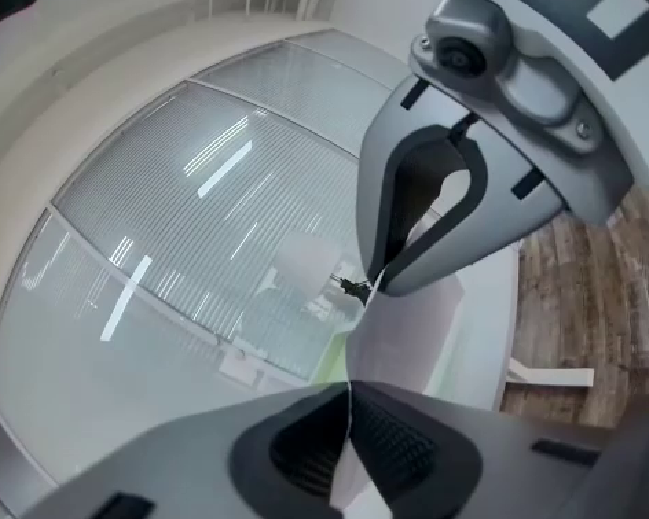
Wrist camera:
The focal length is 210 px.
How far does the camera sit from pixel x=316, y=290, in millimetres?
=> 519 millimetres
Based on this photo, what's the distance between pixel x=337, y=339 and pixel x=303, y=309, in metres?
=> 0.160 metres
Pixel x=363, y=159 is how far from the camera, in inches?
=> 4.4 inches
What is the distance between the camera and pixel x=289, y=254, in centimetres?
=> 52.4 centimetres
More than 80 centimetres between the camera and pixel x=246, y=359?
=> nope
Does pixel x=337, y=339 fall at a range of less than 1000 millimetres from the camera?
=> yep
